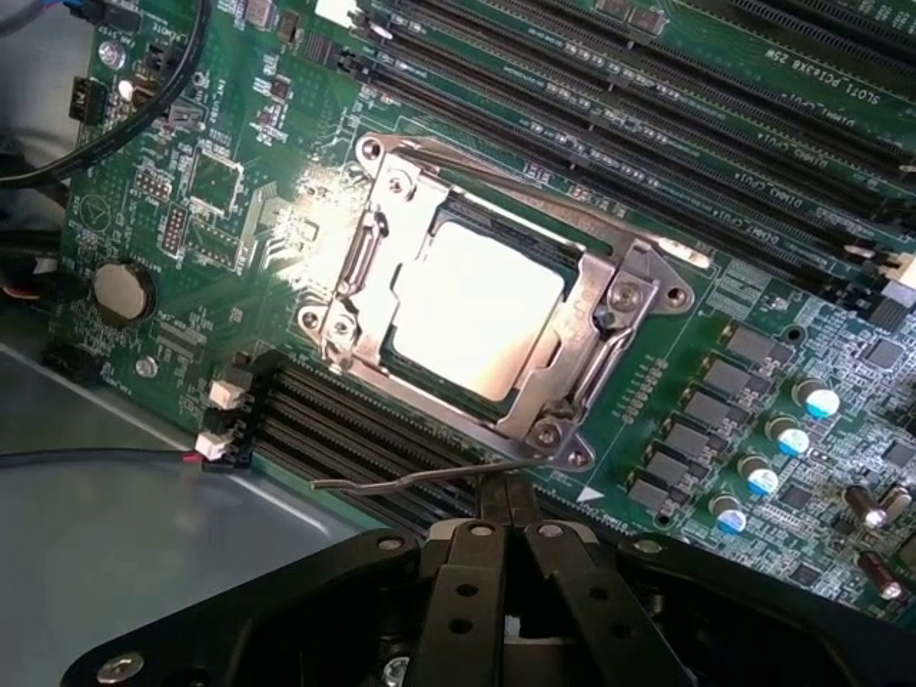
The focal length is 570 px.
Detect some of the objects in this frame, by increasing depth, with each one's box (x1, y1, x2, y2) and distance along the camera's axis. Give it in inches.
black RAM slot: [730, 0, 916, 94]; 4.8 in
black RAM slot: [530, 0, 912, 169]; 5.2 in
black RAM slot: [401, 0, 900, 216]; 5.2 in
green motherboard: [52, 0, 916, 623]; 5.4 in
black RAM slot: [386, 34, 862, 260]; 5.6 in
black RAM slot: [358, 64, 846, 301]; 5.6 in
cylindrical capacitor: [793, 379, 840, 419]; 5.7 in
cylindrical capacitor: [766, 415, 810, 457]; 5.9 in
black cable: [0, 0, 212, 190]; 6.0 in
cylindrical capacitor: [844, 485, 887, 528]; 6.0 in
cylindrical capacitor: [737, 455, 779, 495]; 6.1 in
cylindrical capacitor: [856, 551, 903, 600]; 6.3 in
cylindrical capacitor: [708, 494, 747, 534]; 6.3 in
black cable: [0, 448, 189, 469]; 6.6 in

